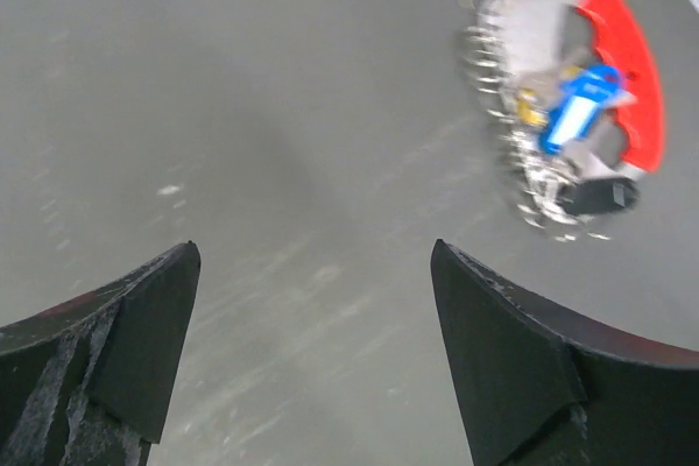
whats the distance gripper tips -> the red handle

About 247 mm

